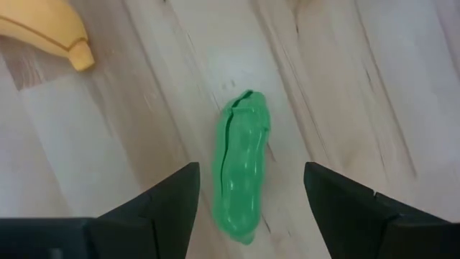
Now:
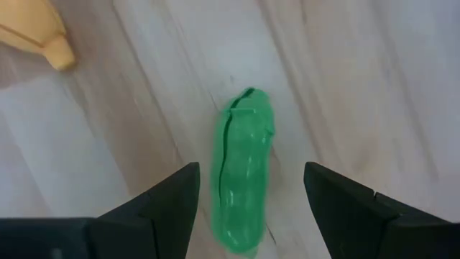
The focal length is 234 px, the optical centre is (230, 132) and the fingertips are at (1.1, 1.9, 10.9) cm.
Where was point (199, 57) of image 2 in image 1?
[204, 61]
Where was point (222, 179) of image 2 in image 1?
[223, 171]
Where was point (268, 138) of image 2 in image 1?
[264, 133]
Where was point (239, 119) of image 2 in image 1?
[239, 117]
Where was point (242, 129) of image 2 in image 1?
[242, 125]
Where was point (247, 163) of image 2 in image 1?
[245, 156]
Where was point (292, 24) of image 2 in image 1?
[286, 34]
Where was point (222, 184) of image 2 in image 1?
[223, 175]
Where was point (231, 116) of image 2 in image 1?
[232, 115]
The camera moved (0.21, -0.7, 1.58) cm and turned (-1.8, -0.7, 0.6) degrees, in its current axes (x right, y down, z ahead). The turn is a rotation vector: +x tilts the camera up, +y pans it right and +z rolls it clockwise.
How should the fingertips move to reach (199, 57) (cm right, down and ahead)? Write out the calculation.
Same point in image 1: (204, 61)
Lens distortion: small
Corrected for the turn = (204, 61) rotated by (1.8, 0.7, -0.6) degrees = (206, 53)
Parallax in x = 206 - 199 = 7 px, too small to triangulate
Estimated depth ~ 13.5 cm
Right of the camera = (x - centre x) * depth / focal length = (199 - 230) * 13.5 / 234 = -1.8 cm
Down from the camera = (y - centre y) * depth / focal length = (57 - 132) * 13.5 / 234 = -4.3 cm
From the fingertips = (right, down, depth) - fingertips = (-1.8, -4.3, 13.5) - (1.1, 1.9, 10.9) = (-2.9, -6.2, 2.6) cm
Would closing now pinch that exact spot? no
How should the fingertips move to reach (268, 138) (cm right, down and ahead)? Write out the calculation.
Same point in image 1: (264, 133)
Lens distortion: small
Corrected for the turn = (264, 133) rotated by (1.8, 0.7, -0.6) degrees = (267, 125)
Parallax in y = 125 - 138 = -13 px
Pixels from centre = 125 - 132 = -7 px
Depth = (focal length * move down - pixels from centre * move ahead) / parallax = (234 * (-0.7) - (-7) * 1.58) / (-13) = (-163.8 - (-11.06)) / (-13) = -152.74 / (-13) = 11.7 cm
Right of the camera = (x - centre x) * depth / focal length = (268 - 230) * 11.7 / 234 = 1.9 cm
Down from the camera = (y - centre y) * depth / focal length = (138 - 132) * 11.7 / 234 = 0.3 cm
From the fingertips = (right, down, depth) - fingertips = (1.9, 0.3, 11.7) - (1.1, 1.9, 10.9) = (0.8, -1.6, 0.8) cm
Would closing now pinch that exact spot? maybe
